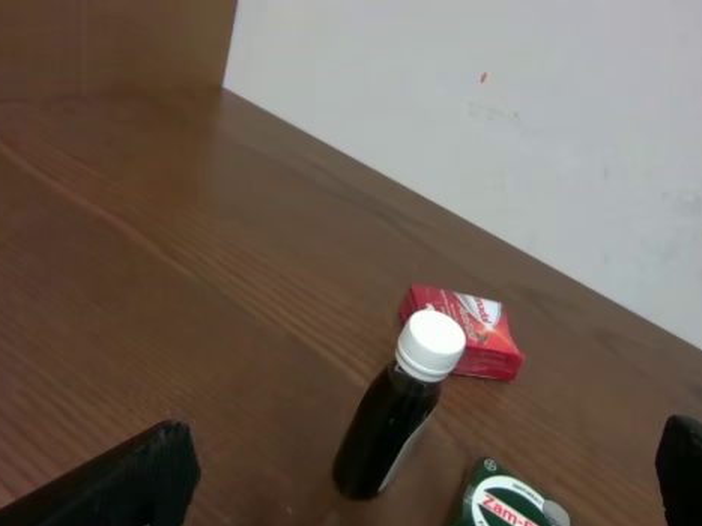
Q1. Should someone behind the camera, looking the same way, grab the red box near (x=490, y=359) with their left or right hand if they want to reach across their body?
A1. left

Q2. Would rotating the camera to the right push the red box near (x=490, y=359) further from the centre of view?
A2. no

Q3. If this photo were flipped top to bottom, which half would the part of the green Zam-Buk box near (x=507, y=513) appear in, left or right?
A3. right

